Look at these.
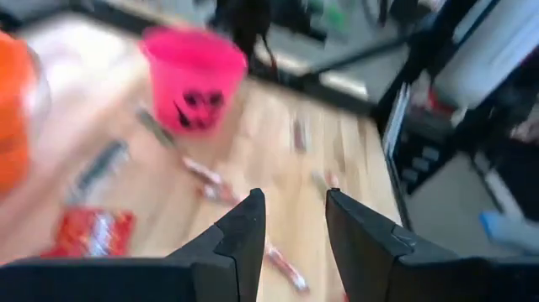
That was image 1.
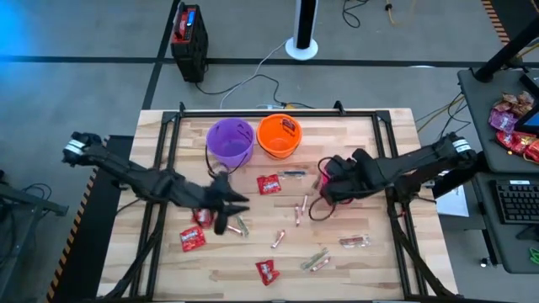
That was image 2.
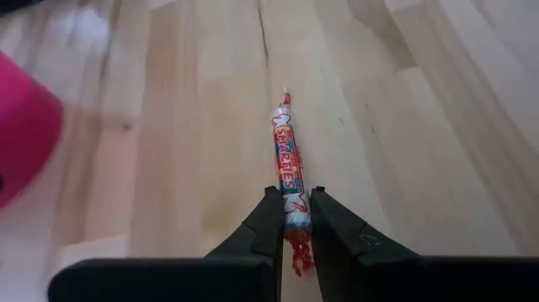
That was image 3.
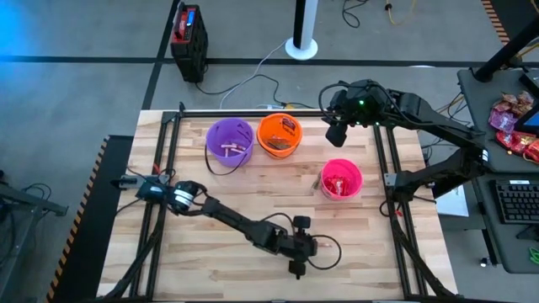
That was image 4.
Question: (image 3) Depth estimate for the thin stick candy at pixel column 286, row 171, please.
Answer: About 109 mm.

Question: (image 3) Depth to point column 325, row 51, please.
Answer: 168 mm.

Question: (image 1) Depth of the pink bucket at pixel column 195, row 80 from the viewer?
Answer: Close to 357 mm.

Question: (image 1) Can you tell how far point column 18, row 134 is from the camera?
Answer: About 263 mm from the camera.

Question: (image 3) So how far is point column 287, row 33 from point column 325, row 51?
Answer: About 32 mm apart.

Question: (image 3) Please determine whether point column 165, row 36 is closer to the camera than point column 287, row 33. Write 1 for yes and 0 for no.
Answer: 0

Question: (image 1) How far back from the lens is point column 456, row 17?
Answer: 499 mm.

